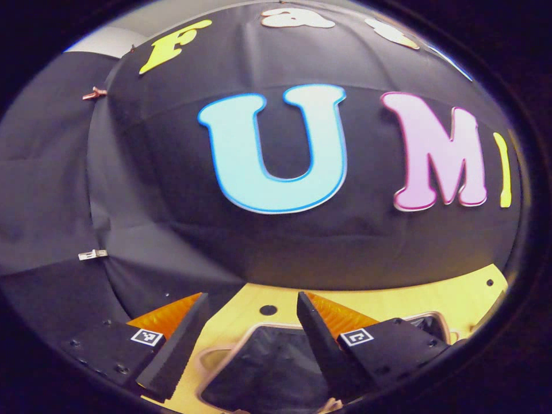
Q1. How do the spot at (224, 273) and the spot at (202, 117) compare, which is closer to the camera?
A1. That's the spot at (202, 117).

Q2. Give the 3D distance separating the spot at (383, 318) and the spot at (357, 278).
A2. Roughly 17.1 centimetres in a straight line.

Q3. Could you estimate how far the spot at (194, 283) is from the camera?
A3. It's 51.4 centimetres away.

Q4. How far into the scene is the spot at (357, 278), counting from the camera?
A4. Maybe 42.4 centimetres.

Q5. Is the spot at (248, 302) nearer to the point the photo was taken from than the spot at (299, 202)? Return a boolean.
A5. False

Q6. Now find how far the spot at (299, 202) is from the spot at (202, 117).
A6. Approximately 32.0 centimetres.

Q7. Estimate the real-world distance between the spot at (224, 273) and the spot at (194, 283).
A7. I'd say 11.3 centimetres.

